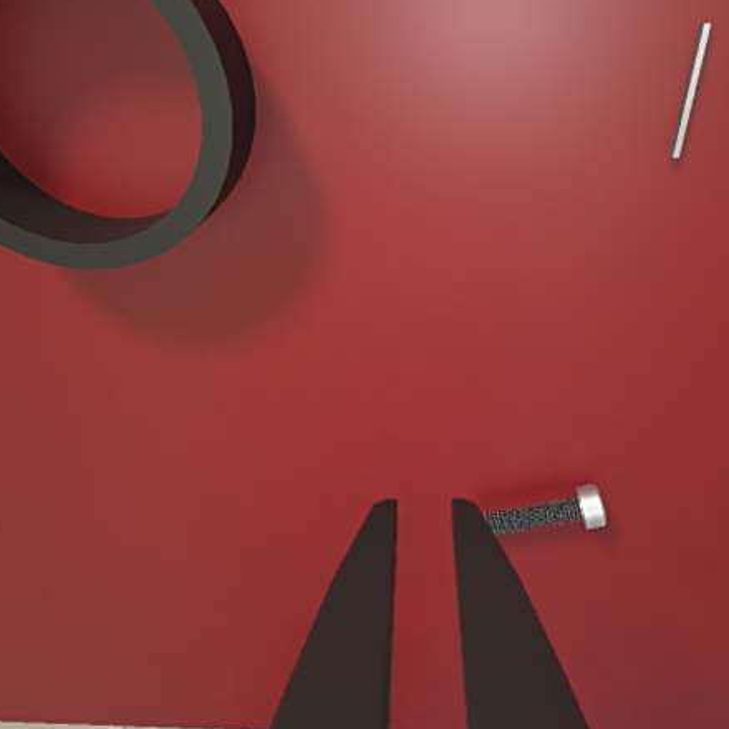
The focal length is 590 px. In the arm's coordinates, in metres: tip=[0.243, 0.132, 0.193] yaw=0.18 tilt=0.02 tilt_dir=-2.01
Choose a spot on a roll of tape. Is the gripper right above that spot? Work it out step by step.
Roll of tape: at (196, 25)
Where the gripper would land: (423, 261)
Offset right in the image ≈ -0.054 m
Offset up in the image ≈ 0.072 m
Image right, in the arm's axes = (cos(yaw), sin(yaw)) = (cos(0.18), sin(0.18)) = (0.984, 0.179)
Image up, in the arm's axes = (-sin(yaw), cos(yaw)) = (-0.179, 0.984)
Move = offset right * image right + offset up * image up = -0.054 * (0.984, 0.179) + 0.072 * (-0.179, 0.984) = (-0.066, 0.061) m
New position = tip + move = (0.243, 0.132) + (-0.066, 0.061) = (0.177, 0.193) m
Length of the move = sqrt((-0.066)^2 + 0.061^2) = 0.090 m
Lined up (within 0.02 m)? 0.090 >= 0.02, so no
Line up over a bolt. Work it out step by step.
Bolt: at (550, 512)
Where the gripper would land: (423, 261)
Offset right in the image ≈ 0.048 m
Offset up in the image ≈ -0.100 m
Image right, in the arm's axes = (cos(yaw), sin(yaw)) = (cos(0.18), sin(0.18)) = (0.984, 0.179)
Image up, in the arm's axes = (-sin(yaw), cos(yaw)) = (-0.179, 0.984)
Move = offset right * image right + offset up * image up = 0.048 * (0.984, 0.179) + (-0.100) * (-0.179, 0.984) = (0.065, -0.090) m
New position = tip + move = (0.243, 0.132) + (0.065, -0.090) = (0.308, 0.042) m
Length of the move = sqrt(0.065^2 + (-0.090)^2) = 0.111 m
Lined up to begin with (within 0.02 m)? 0.111 >= 0.02, so no
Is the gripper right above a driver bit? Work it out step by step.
Driver bit: at (690, 88)
Where the gripper would land: (423, 261)
Offset right in the image ≈ 0.076 m
Offset up in the image ≈ 0.052 m
Image right, in the arm's axes = (cos(yaw), sin(yaw)) = (cos(0.18), sin(0.18)) = (0.984, 0.179)
Image up, in the arm's axes = (-sin(yaw), cos(yaw)) = (-0.179, 0.984)
Move = offset right * image right + offset up * image up = 0.076 * (0.984, 0.179) + 0.052 * (-0.179, 0.984) = (0.065, 0.065) m
New position = tip + move = (0.243, 0.132) + (0.065, 0.065) = (0.308, 0.197) m
Length of the move = sqrt(0.065^2 + 0.065^2) = 0.092 m
Lined up (within 0.02 m)? 0.092 >= 0.02, so no
